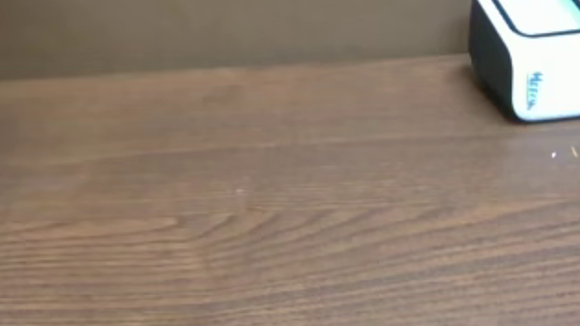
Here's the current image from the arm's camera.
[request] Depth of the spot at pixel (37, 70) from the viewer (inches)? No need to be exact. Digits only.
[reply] 26
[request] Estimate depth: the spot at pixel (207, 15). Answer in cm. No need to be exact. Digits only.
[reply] 62
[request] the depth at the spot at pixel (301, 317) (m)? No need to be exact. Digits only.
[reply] 0.33
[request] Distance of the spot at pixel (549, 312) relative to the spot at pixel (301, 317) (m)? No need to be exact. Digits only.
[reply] 0.13
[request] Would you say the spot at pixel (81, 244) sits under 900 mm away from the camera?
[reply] yes
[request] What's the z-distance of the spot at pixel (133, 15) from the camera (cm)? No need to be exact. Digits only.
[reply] 62
